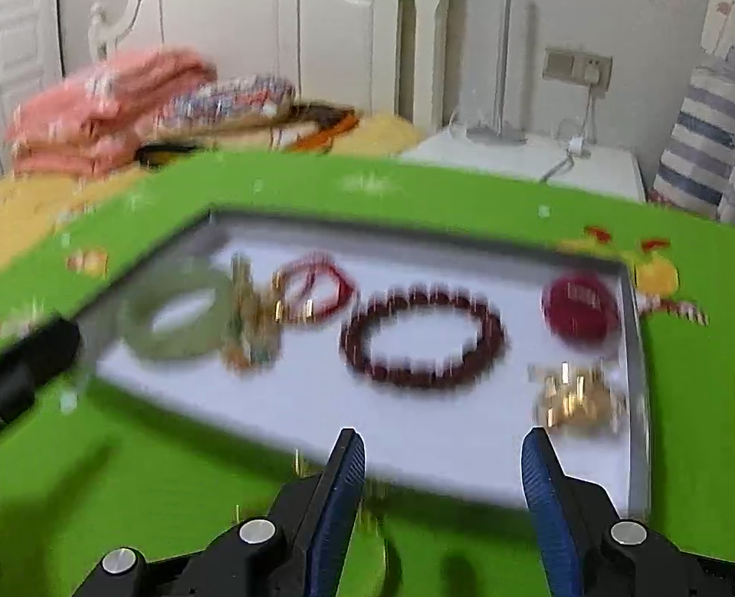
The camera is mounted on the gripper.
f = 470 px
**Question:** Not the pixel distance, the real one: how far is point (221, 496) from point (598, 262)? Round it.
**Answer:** 23 cm.

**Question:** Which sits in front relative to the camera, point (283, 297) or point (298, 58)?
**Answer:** Point (283, 297).

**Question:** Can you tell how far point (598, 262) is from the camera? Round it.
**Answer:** 25 cm.

